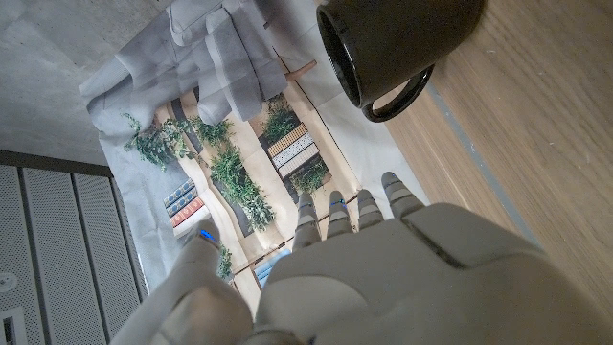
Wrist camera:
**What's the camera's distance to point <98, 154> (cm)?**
141.6 cm

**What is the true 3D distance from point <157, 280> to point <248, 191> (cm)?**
40.1 cm

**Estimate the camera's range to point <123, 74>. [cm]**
85.9 cm

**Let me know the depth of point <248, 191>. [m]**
0.635 m

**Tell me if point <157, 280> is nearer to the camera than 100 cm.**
yes

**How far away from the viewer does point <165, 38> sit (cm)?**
82.1 cm

